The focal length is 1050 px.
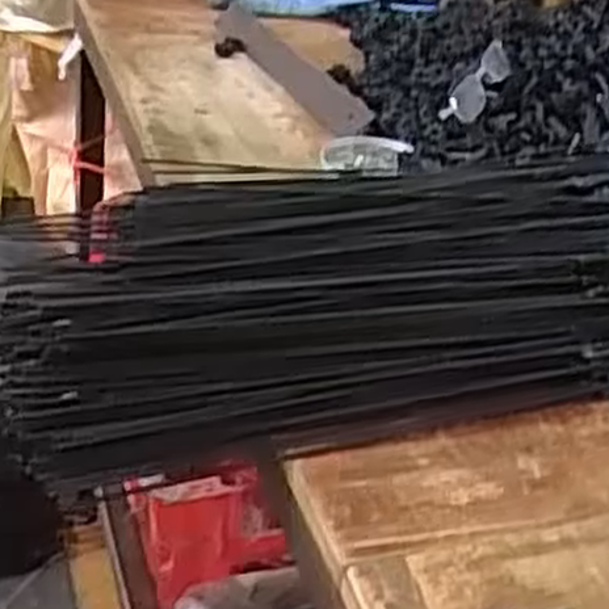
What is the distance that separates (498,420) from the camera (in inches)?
22.68

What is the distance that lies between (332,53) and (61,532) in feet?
2.41

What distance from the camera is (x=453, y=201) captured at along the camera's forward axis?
0.66 meters

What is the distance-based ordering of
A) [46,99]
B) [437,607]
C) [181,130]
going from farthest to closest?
[46,99]
[181,130]
[437,607]

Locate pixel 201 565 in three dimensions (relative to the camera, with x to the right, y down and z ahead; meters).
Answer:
(-0.103, 0.262, 1.092)

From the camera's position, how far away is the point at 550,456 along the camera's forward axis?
0.56 m

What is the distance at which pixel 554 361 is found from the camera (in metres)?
0.58

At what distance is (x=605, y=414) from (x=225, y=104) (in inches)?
18.58

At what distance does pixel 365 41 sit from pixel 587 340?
1.860 feet

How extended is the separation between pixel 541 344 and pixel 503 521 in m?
0.12

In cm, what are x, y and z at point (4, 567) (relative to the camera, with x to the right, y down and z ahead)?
(-37.9, 33.2, 138.6)

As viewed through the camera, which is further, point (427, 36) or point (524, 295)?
point (427, 36)

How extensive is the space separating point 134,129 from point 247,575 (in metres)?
0.50

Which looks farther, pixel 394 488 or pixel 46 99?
pixel 46 99

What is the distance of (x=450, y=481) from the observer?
0.53 meters

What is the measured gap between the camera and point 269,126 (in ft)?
2.87

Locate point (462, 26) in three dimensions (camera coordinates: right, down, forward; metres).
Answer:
(0.153, -0.269, 0.996)

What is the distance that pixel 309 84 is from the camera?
3.185 feet

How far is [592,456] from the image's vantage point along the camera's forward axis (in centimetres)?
56.1

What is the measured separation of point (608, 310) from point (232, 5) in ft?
2.19

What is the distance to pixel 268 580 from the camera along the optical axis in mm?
1129

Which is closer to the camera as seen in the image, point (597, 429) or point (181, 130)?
point (597, 429)

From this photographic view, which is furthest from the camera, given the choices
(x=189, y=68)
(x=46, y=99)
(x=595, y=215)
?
(x=46, y=99)
